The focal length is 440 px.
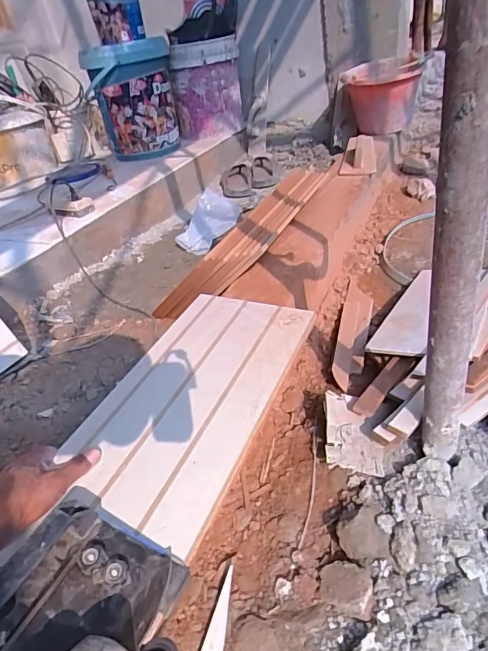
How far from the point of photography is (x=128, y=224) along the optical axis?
54.91 inches

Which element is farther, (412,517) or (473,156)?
(412,517)

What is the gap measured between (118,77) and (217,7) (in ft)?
1.392

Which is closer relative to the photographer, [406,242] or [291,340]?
[291,340]

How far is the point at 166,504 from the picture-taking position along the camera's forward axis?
18.46 inches

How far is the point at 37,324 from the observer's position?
1015mm

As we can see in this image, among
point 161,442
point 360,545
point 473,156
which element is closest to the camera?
point 473,156

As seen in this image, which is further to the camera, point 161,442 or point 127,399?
point 127,399

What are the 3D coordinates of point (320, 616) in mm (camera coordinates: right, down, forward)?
(80, 303, 459)

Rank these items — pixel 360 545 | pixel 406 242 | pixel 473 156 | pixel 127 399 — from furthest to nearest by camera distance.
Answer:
pixel 406 242
pixel 127 399
pixel 360 545
pixel 473 156

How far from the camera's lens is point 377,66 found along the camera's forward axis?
158.1 cm

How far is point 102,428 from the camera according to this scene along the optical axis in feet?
1.857

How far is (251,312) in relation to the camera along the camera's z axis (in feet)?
2.442

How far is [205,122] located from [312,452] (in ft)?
5.166

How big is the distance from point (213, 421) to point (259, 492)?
12.2 centimetres

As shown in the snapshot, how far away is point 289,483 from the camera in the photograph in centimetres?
59.1

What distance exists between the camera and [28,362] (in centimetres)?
89.5

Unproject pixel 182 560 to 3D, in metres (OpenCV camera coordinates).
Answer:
(-0.058, 0.223, 0.418)

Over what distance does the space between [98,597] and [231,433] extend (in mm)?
214

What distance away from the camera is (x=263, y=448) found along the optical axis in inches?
25.26

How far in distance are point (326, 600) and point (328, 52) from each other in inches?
71.77

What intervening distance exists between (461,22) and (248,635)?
55.8 centimetres

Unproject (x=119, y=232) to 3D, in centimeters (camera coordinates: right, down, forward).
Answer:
(-38.4, -28.7, 135.7)
